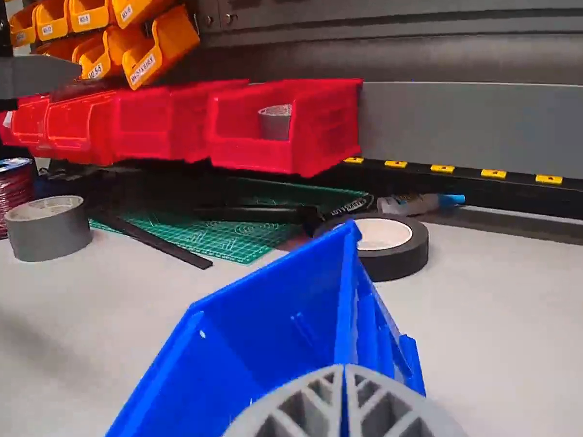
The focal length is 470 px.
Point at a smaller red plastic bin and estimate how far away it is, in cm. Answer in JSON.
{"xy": [320, 141], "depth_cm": 44.4}
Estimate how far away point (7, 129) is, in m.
0.653
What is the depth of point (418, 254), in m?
0.427
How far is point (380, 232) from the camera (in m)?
0.468
